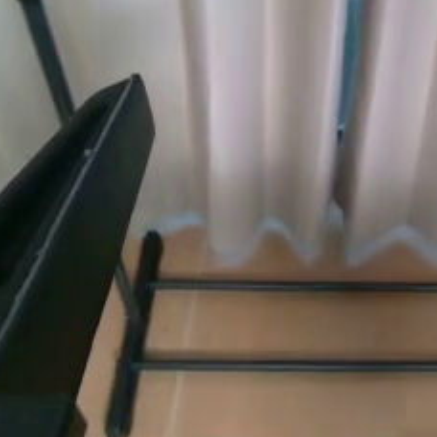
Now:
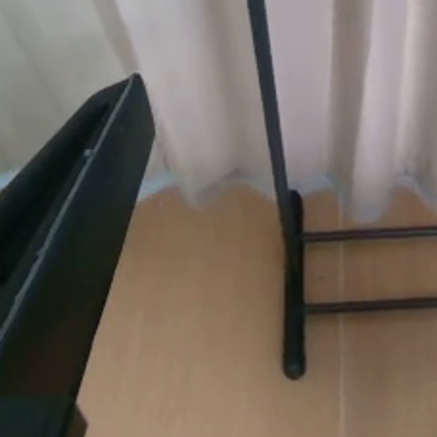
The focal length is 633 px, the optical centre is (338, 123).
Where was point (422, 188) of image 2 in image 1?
[293, 236]
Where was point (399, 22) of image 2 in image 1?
[252, 70]
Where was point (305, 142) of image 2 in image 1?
[169, 176]
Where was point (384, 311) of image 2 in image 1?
[229, 371]
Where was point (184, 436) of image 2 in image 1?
out of view
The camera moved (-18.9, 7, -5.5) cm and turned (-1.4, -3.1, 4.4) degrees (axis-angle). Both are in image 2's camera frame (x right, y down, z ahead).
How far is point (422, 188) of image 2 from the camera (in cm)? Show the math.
Match in image 1: (293, 236)
Lens distortion: small
With the camera's turn undone = (293, 236) rotated by (1.4, 3.1, -4.4) degrees = (336, 222)
Parallax in x = 336 - 422 = -86 px
Pixels from centre = 336 - 338 = -2 px
Depth = (focal length × move right - pixels from centre × move ahead) / parallax = (633 × (-18.9) - (-2) × (-5.5)) / (-86) = (-11963.7 - 11) / (-86) = -11974.7 / (-86) = 139.2 cm
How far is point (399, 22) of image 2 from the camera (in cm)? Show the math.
Match in image 1: (252, 70)
Lens distortion: small
With the camera's turn undone = (252, 70) rotated by (1.4, 3.1, -4.4) degrees = (282, 60)
Parallax in x = 282 - 399 = -117 px
Pixels from centre = 282 - 338 = -56 px
Depth = (focal length × move right - pixels from centre × move ahead) / parallax = (633 × (-18.9) - (-56) × (-5.5)) / (-117) = (-11963.7 - 308) / (-117) = -12271.7 / (-117) = 104.9 cm
